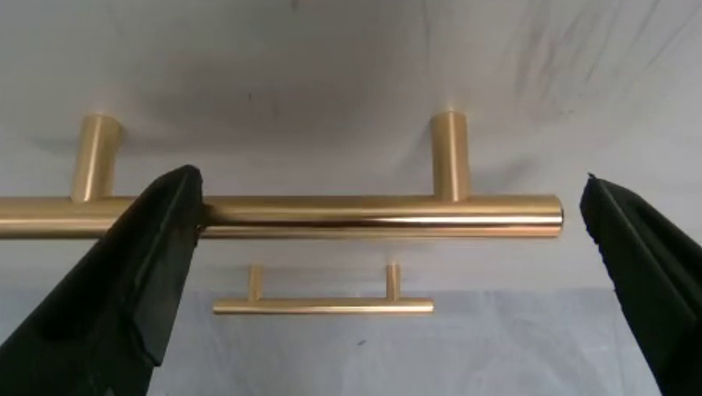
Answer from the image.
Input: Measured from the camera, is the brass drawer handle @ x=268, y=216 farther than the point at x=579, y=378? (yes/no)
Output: no
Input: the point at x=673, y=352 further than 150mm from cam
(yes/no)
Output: no
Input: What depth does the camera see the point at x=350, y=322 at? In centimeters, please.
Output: 52.1cm
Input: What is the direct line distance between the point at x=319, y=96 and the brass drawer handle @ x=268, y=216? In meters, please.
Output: 0.041m
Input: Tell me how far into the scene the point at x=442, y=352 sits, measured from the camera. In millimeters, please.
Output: 508mm
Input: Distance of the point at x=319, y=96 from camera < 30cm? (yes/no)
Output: yes
